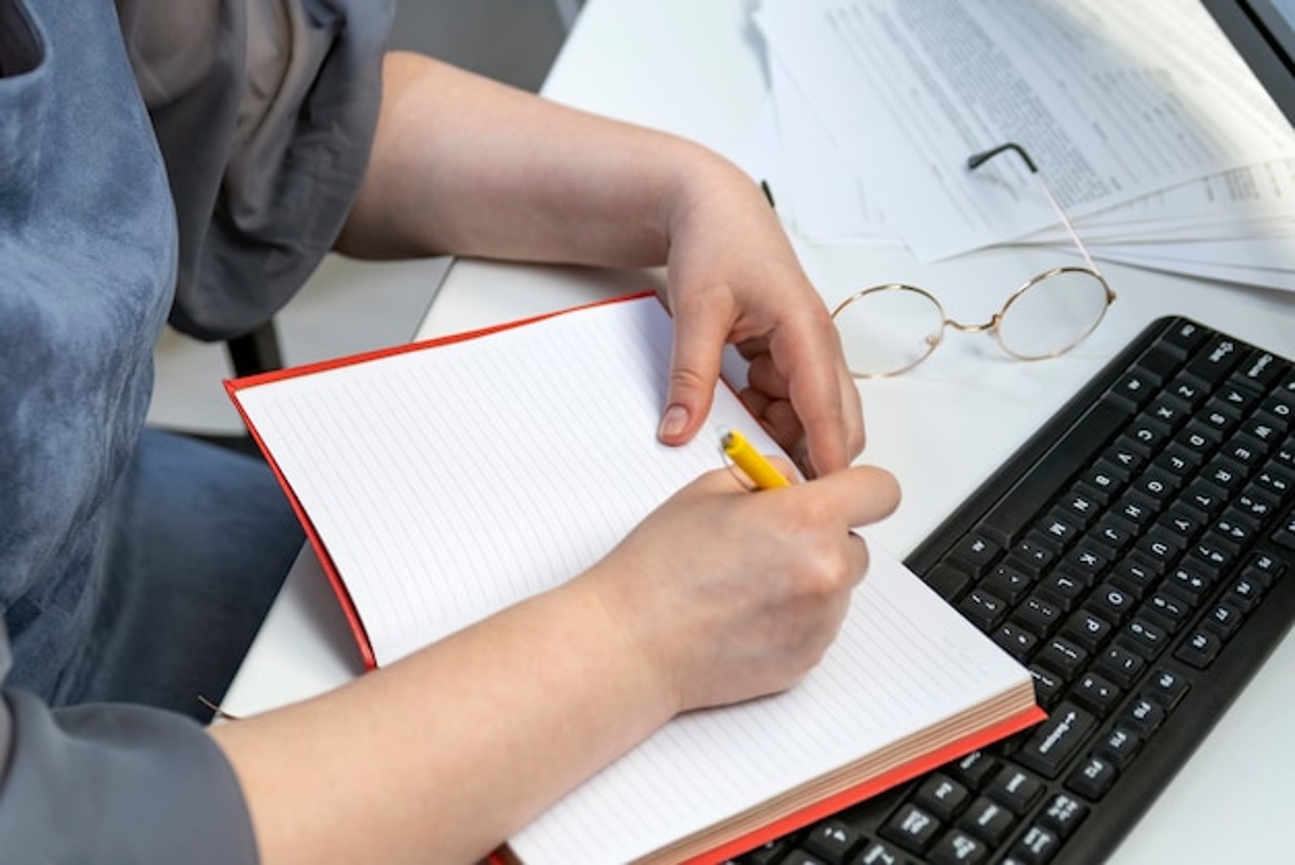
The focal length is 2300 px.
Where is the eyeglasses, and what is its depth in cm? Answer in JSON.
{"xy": [1012, 325], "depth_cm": 104.3}
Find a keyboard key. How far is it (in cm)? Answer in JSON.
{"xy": [1051, 472], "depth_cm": 93.5}
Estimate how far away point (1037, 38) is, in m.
1.221
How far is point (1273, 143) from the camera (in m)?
1.150
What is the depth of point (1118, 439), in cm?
95.0
